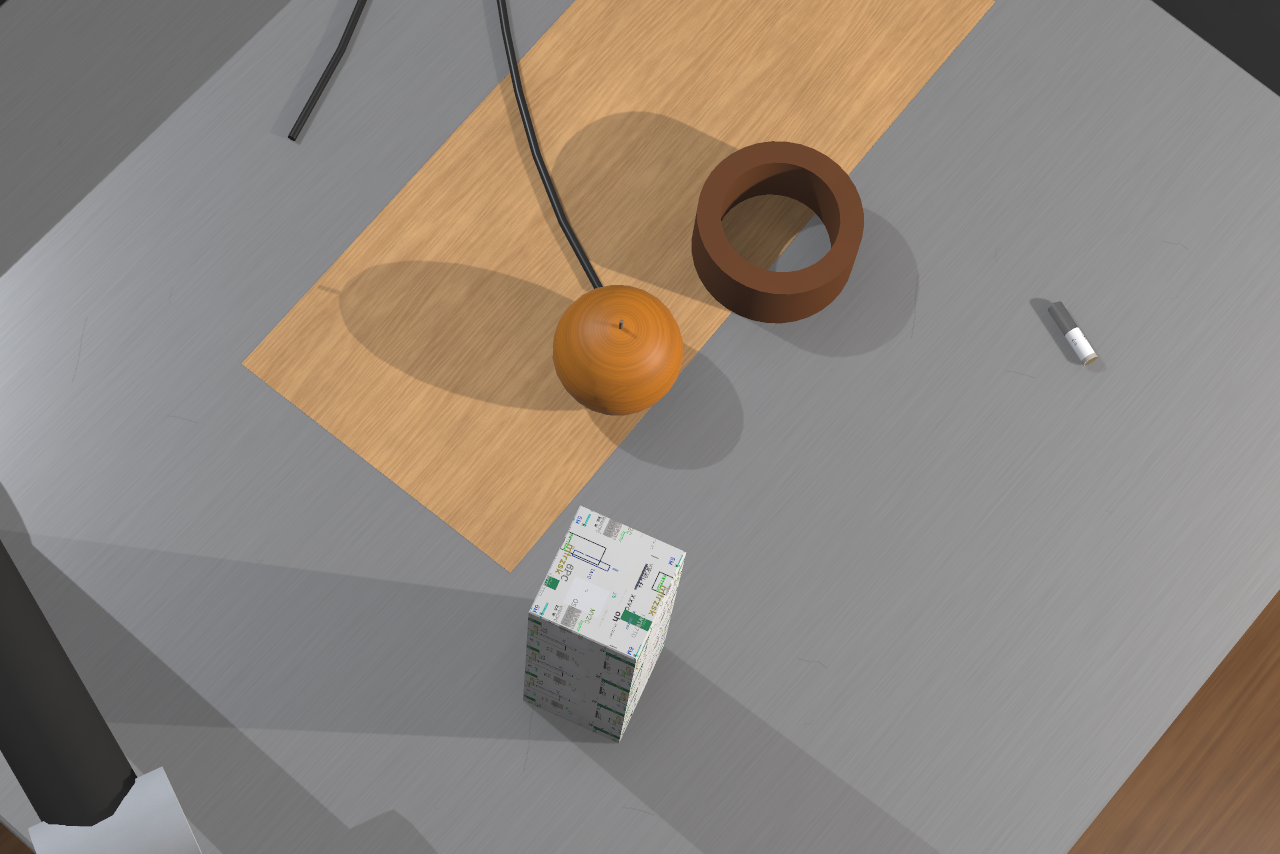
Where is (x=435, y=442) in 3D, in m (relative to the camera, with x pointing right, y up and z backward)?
(-0.128, -0.010, -1.698)

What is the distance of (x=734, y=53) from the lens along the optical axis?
1.804 metres

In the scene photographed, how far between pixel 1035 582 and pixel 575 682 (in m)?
0.319

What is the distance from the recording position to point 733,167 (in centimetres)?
172.2

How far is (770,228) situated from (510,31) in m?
0.220

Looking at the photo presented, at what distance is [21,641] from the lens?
1179 millimetres

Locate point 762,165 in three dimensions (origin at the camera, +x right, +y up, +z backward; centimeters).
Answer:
(7.8, 16.7, -172.5)

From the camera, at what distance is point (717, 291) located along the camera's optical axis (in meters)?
1.729

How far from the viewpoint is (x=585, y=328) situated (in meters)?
1.654

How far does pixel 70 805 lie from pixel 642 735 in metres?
0.530

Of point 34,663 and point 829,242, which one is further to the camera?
point 829,242

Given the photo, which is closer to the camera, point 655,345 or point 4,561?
point 4,561

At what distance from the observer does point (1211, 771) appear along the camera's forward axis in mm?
2355

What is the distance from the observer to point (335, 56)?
1.780m

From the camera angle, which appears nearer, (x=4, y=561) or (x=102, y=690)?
(x=4, y=561)

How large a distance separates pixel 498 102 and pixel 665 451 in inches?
10.45

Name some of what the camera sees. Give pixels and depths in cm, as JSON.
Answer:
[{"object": "battery", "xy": [1072, 333], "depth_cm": 173.7}]

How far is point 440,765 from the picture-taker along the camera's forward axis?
64.07 inches
